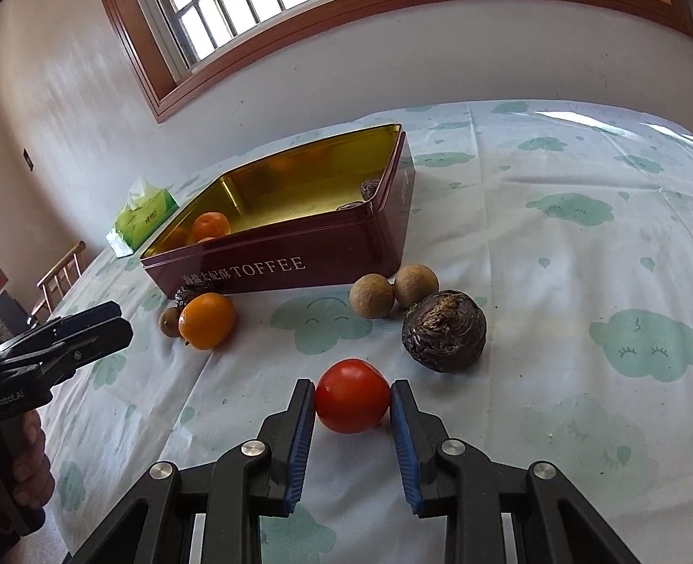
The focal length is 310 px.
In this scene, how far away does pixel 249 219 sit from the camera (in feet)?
1.11

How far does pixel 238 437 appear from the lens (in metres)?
0.14

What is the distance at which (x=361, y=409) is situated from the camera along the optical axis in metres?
0.10

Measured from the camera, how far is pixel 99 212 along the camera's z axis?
138.0 centimetres

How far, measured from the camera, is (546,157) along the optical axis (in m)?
0.25

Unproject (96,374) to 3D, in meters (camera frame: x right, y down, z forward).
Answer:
(-0.253, 0.085, 0.228)

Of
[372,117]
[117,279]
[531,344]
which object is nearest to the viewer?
[531,344]

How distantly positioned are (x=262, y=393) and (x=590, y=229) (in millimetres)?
230

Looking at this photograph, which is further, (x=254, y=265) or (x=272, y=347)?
(x=254, y=265)

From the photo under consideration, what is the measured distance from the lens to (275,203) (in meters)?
0.34

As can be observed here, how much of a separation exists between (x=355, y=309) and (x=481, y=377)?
0.07 m

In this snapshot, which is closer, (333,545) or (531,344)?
(333,545)

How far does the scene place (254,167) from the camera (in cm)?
34.9

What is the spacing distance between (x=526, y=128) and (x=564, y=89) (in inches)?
12.26

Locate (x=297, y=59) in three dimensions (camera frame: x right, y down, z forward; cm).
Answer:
(-11.7, -52.9, 59.4)

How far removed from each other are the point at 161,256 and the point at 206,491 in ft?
0.73

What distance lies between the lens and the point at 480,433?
103 mm

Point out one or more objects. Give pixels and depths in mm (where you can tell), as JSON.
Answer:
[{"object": "red tomato", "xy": [352, 396], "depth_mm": 103}, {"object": "dark round fruit", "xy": [443, 331], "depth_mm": 120}, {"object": "wooden chair", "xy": [63, 274]}]
